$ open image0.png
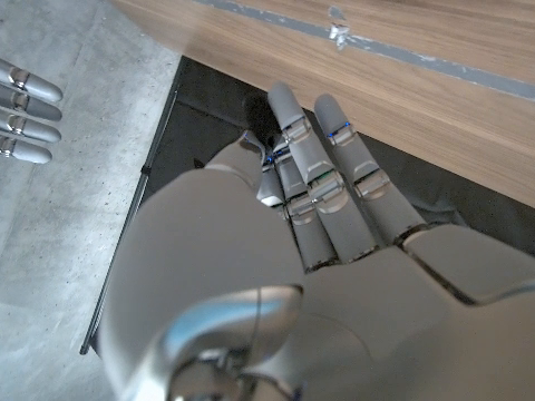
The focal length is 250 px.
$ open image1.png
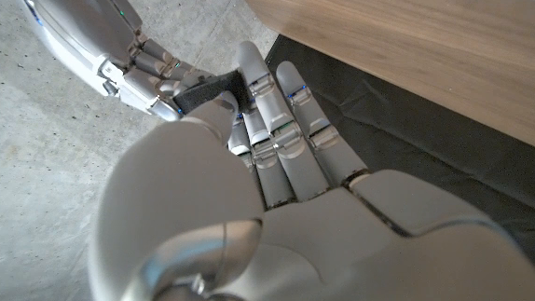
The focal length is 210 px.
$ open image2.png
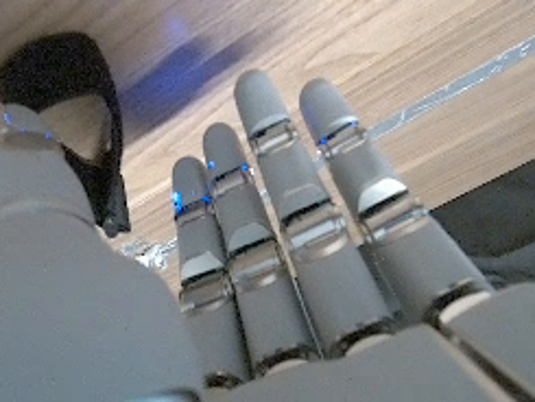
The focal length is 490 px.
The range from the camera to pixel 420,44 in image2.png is 247 mm.
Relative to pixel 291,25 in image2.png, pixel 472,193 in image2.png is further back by 348 mm.
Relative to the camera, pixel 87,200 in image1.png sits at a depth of 758 mm.
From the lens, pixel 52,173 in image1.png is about 640 mm away.
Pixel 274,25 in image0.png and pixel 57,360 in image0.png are 1242 mm apart.
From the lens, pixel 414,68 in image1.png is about 390 mm away.
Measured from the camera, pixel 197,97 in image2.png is 205 mm away.
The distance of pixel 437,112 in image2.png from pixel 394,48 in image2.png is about 100 mm.
